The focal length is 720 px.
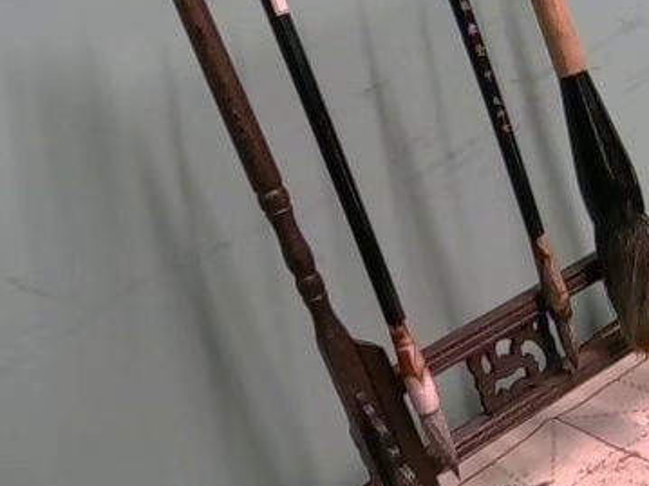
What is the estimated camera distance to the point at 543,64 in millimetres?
431

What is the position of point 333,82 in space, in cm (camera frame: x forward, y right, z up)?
(38.6, 0.5, 8.7)

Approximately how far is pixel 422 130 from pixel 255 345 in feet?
0.503

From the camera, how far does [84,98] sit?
1.123 ft

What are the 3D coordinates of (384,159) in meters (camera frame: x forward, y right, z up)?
(0.404, 0.033, 0.047)

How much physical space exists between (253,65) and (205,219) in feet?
0.276

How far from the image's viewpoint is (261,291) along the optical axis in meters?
0.388

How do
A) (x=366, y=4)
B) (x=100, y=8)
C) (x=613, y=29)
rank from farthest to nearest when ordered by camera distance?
1. (x=613, y=29)
2. (x=366, y=4)
3. (x=100, y=8)

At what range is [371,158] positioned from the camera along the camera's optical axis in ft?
1.315

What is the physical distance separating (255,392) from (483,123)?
0.667ft

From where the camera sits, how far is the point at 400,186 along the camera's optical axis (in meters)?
0.410

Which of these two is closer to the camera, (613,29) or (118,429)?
(118,429)

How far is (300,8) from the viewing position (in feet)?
1.226

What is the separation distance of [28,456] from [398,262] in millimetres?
224

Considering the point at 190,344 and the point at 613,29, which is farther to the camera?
the point at 613,29

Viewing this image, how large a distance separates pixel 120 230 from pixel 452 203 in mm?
191

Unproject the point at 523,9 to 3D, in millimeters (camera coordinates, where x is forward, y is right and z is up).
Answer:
(421, 117, 137)

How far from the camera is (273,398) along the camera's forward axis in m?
0.399

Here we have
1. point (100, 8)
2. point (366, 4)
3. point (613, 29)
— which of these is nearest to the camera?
point (100, 8)

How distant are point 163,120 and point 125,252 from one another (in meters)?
0.070

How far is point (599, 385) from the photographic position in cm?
37.0

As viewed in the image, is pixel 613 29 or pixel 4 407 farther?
pixel 613 29

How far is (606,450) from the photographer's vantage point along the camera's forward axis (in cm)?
33.8
